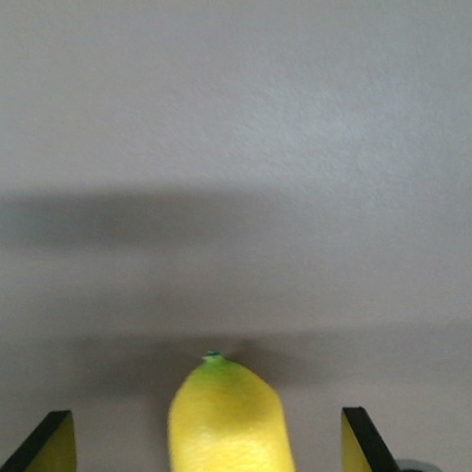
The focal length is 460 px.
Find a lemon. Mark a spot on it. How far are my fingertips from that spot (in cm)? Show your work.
Where the fingertips would meet: at (208, 415), depth ≈ 16.4 cm
Lemon: at (233, 458), depth ≈ 20.5 cm
Ahead = object depth - fingertip depth = 20.5 - 16.4 = 4.1 cm
Right of the fingertips ≈ 0.8 cm
Down from the fingertips ≈ 3.5 cm
Distance = √(ahead² + right² + down²) = √(4.1² + 0.8² + 3.5²) = 5.4 cm
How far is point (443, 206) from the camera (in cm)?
23.8
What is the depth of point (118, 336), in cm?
24.8
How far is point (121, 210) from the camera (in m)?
0.237
